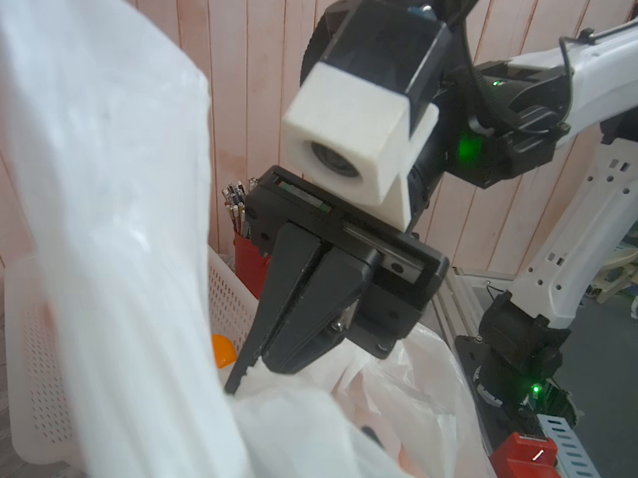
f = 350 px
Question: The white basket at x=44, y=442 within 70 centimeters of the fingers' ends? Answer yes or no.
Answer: Yes.

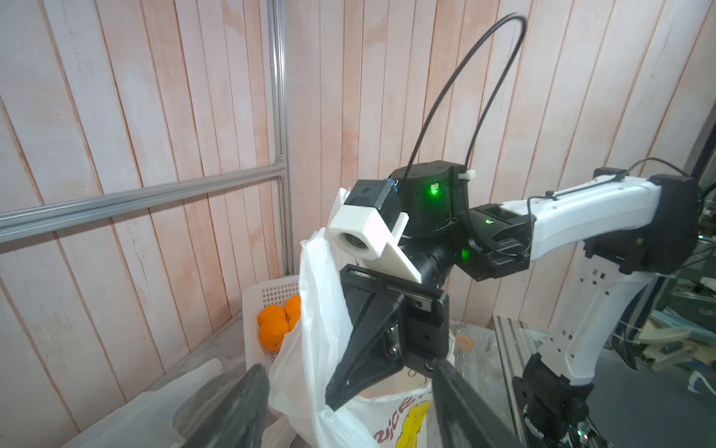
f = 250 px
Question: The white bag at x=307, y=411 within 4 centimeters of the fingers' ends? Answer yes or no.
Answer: No.

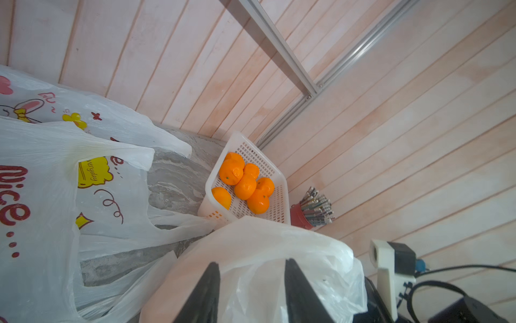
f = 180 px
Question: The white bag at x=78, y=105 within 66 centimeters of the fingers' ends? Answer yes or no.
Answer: Yes.

